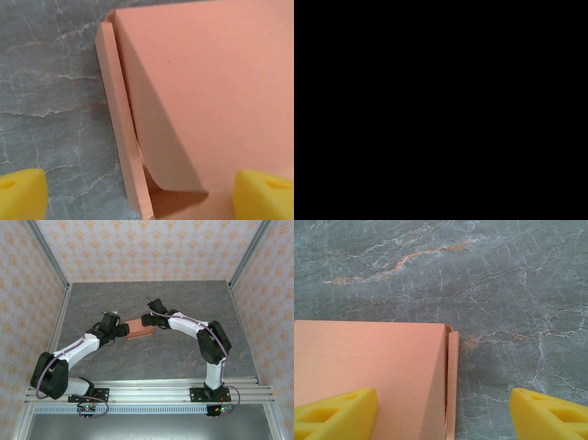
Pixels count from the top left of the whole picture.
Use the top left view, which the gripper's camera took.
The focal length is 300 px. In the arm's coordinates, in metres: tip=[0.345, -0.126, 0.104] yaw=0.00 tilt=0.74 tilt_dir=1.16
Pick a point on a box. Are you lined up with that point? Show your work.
Box: at (238, 87)
Going straight down, the gripper lands at: (89, 162)
Error right in the picture ≈ 0.050 m
Error up in the picture ≈ 0.035 m
Picture right, in the arm's axes = (cos(yaw), sin(yaw)) = (cos(0.00), sin(0.00)) = (1.000, 0.000)
Picture up, in the arm's axes = (-sin(yaw), cos(yaw)) = (0.000, 1.000)
Move = error right · picture right + error up · picture up = 0.050 · (1.000, 0.000) + 0.035 · (0.000, 1.000) = (0.050, 0.035) m
New position = tip + move = (0.345, -0.126) + (0.050, 0.035) = (0.395, -0.091) m
Length of the move = √(0.050² + 0.035²) = 0.061 m
Lined up (within 0.02 m)? 0.061 ≥ 0.02, so no
